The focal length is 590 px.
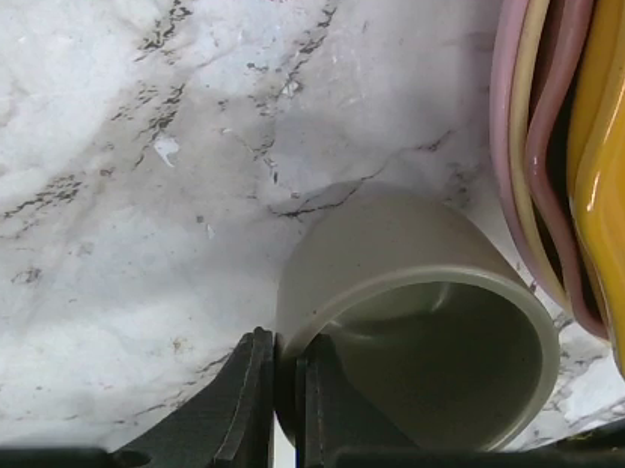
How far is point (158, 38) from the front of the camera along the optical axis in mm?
139

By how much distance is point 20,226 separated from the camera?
0.151 meters

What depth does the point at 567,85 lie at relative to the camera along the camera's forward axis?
0.121m

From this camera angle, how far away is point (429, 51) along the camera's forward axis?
156 millimetres

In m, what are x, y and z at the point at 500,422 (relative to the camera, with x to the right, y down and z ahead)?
(0.048, 0.048, 0.148)

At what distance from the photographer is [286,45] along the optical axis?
0.147 meters

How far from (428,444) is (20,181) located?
0.409 feet

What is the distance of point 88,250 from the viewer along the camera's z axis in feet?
0.522

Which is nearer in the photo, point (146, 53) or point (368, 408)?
point (368, 408)

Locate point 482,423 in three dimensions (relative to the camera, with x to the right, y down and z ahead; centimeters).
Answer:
(4.5, 5.0, 15.2)

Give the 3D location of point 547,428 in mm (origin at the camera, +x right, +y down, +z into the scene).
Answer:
(103, 85, 252)

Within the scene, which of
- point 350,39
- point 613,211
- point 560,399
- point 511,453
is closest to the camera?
point 511,453

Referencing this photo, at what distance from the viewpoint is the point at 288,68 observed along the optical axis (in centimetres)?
14.9

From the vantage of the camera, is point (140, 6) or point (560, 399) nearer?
point (140, 6)

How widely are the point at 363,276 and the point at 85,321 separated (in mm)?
91

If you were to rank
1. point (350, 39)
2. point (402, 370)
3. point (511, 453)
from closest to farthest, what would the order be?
point (511, 453)
point (350, 39)
point (402, 370)

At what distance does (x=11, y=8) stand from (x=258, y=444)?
0.346 feet

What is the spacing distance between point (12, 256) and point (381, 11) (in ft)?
0.372

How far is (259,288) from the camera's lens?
17.9cm

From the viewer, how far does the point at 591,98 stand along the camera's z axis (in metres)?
0.112

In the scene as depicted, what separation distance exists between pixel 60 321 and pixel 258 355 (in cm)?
7.7

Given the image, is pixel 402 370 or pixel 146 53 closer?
pixel 146 53
